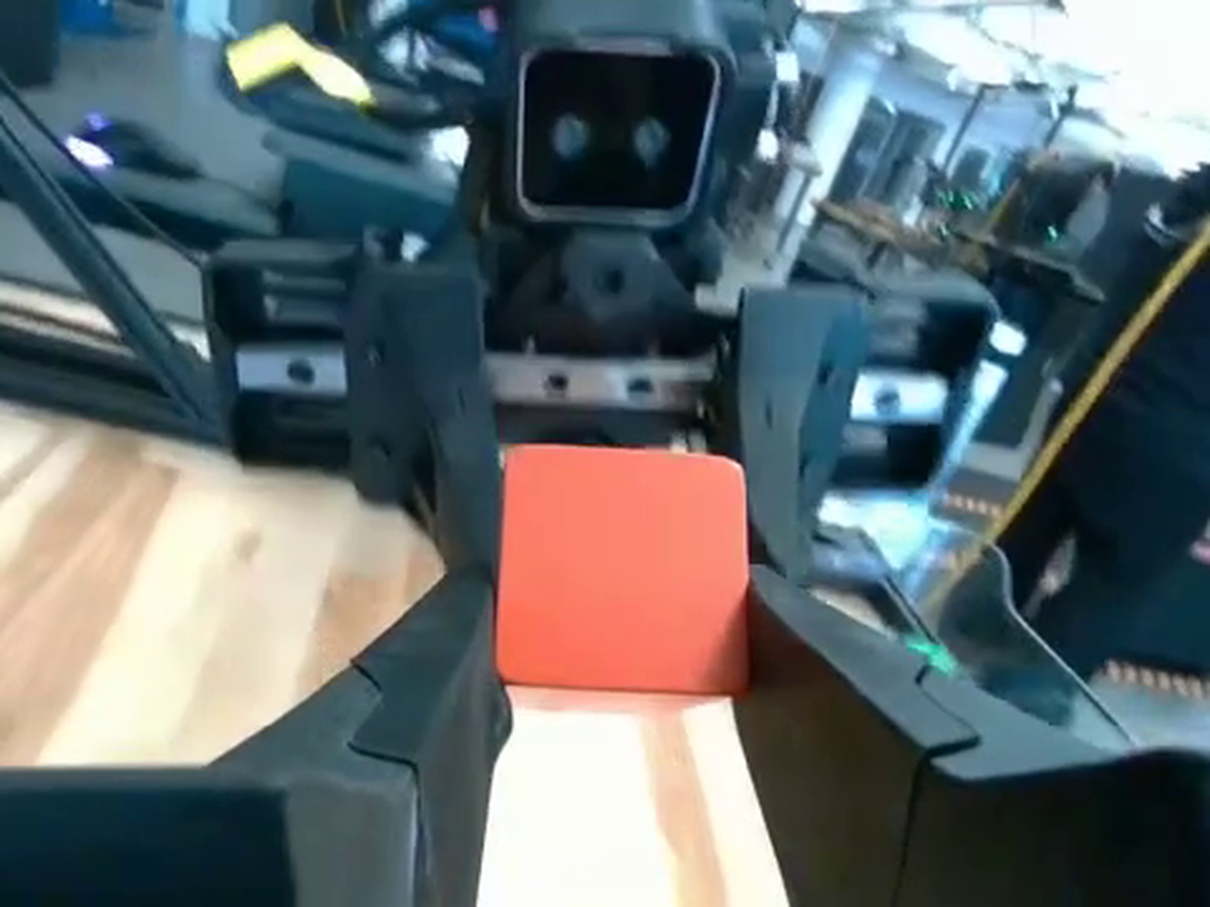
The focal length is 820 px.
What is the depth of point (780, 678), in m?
0.084
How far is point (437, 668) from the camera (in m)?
0.075
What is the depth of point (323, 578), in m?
0.463
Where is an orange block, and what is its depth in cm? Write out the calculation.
Location: (621, 616)
Endpoints: (502, 565), (746, 575)
Size in the image = √((746 − 502)² + (575 − 565)²) = 244 px
True size ≈ 3.0 cm
Distance from the camera = focal length × true size ÷ size in the image = 820 × 3.0 ÷ 244 = 10.1 cm
